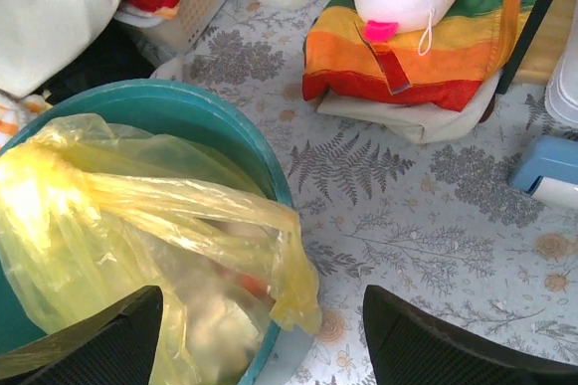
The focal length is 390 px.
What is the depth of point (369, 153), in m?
0.491
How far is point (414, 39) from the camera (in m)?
0.460
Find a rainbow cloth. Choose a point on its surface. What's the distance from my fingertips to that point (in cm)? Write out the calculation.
Where the fingertips would meet: at (260, 292), depth ≈ 14.9 cm
Rainbow cloth: at (410, 49), depth ≈ 45.9 cm
Ahead = object depth - fingertip depth = 45.9 - 14.9 = 31.0 cm
Right of the fingertips ≈ 17.9 cm
Down from the fingertips ≈ -25.2 cm
Total distance = sqrt(ahead^2 + right^2 + down^2) = sqrt(31.0^2 + 17.9^2 + (-25.2)^2) = 43.8 cm
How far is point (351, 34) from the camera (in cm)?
48.6
